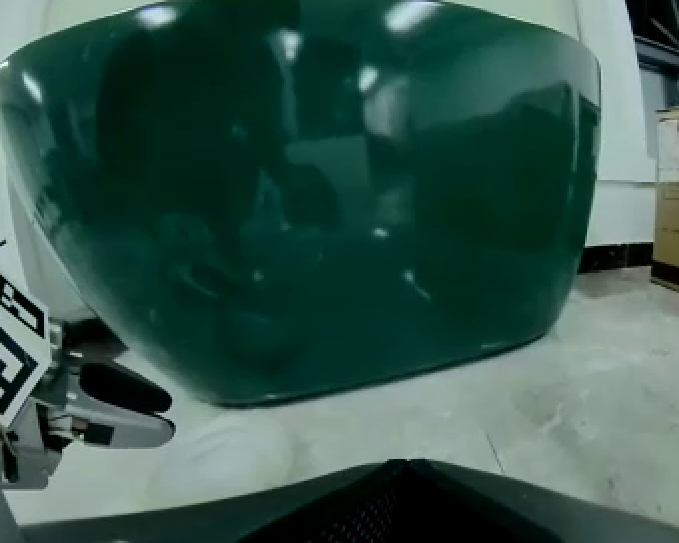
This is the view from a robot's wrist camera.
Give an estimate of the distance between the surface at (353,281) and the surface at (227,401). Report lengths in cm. 30.4 cm.
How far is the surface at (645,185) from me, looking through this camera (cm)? 73.4 cm.
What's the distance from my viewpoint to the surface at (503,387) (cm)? 37.6 cm.
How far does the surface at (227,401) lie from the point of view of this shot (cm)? 47.9 cm.
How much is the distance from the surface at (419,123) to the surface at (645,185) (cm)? 107.9 cm.
